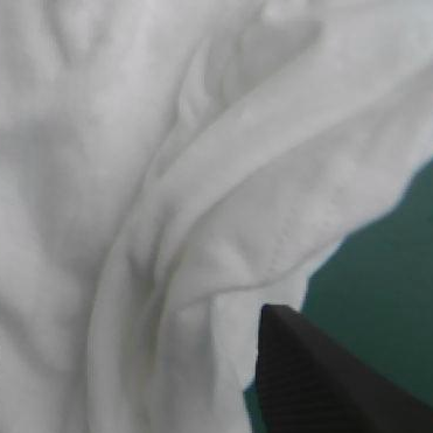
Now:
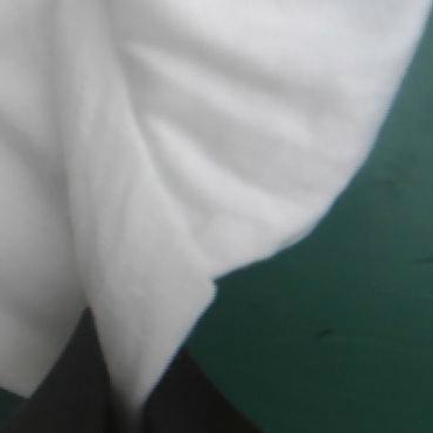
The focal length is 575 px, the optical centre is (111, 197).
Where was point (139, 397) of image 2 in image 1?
on the gripper
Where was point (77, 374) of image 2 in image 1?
on the gripper
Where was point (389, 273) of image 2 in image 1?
out of view
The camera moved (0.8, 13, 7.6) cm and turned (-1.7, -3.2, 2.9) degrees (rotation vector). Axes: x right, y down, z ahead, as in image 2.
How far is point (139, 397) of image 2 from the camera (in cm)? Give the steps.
Same point in image 1: it moves with the camera, so can't triangulate
Depth ≈ 9.1 cm
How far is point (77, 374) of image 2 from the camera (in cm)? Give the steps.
Same point in image 1: it moves with the camera, so can't triangulate
Depth ≈ 9.0 cm
